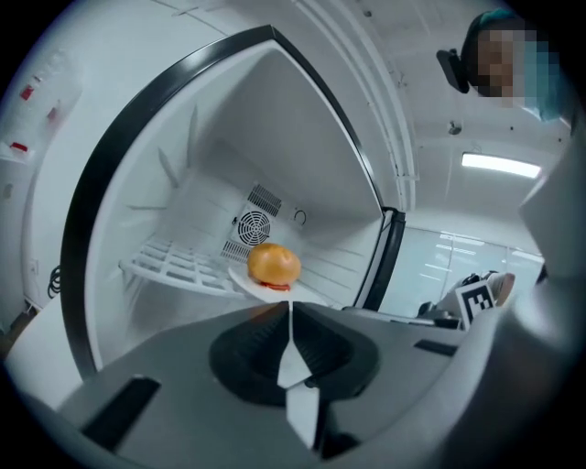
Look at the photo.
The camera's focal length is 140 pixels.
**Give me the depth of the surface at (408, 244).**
221.4 cm

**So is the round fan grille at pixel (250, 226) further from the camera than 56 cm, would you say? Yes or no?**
no

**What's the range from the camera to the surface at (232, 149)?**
24.9 cm

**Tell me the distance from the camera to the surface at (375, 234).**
29.5 cm

